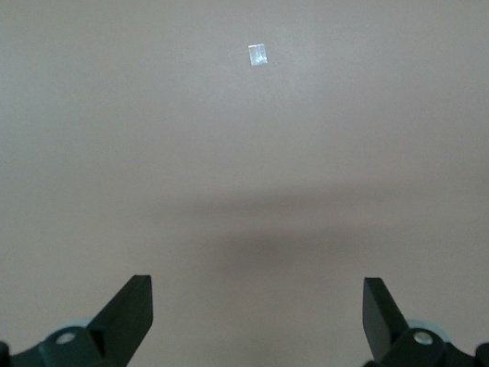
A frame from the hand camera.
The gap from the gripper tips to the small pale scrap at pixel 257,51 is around 438 mm.
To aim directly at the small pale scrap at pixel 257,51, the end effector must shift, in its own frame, up.
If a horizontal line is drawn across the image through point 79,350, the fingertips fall above it.
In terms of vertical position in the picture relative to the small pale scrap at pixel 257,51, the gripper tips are further down.
